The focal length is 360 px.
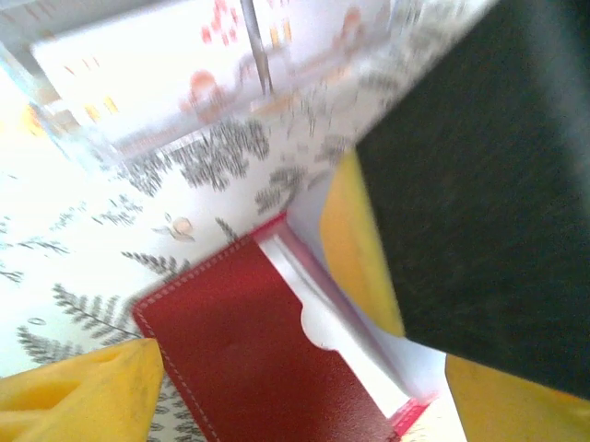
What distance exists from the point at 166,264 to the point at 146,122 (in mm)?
66

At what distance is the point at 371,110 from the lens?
202mm

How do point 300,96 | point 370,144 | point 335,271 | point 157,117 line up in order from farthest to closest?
1. point 300,96
2. point 157,117
3. point 335,271
4. point 370,144

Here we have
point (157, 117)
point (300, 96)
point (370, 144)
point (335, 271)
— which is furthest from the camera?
point (300, 96)

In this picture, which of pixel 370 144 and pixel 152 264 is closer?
pixel 370 144

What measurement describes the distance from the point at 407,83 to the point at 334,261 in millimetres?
167

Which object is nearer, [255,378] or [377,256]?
[377,256]

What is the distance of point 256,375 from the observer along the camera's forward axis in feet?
0.463

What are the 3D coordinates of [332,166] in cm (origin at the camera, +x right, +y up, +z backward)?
(1.8, 2.9, -18.6)

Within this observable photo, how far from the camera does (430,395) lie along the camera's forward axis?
0.151 meters

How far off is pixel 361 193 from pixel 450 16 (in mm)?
239

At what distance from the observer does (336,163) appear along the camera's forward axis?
18.7cm

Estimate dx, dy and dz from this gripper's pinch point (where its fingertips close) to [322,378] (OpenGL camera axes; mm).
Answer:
(8, -29, -50)

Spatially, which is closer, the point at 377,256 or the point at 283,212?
the point at 377,256

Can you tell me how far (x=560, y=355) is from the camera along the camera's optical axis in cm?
4.8

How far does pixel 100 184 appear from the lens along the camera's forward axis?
0.546 ft

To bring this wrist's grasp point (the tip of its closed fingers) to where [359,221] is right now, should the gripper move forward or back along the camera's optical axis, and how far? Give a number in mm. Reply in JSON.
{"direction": "back", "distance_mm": 28}

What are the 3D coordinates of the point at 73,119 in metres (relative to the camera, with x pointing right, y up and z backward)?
(-0.094, 0.043, -0.148)

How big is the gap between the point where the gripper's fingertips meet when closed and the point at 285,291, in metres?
0.063

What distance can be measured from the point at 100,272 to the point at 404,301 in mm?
137

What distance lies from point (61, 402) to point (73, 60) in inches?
5.08

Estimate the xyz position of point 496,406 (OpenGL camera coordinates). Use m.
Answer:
(0.040, -0.037, -0.072)

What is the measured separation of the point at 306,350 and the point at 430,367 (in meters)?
0.054

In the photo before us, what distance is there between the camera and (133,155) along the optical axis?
0.174 metres

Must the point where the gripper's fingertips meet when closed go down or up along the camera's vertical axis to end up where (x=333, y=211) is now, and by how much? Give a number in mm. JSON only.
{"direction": "up", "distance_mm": 37}

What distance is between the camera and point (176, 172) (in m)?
0.173

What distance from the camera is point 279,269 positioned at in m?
0.163
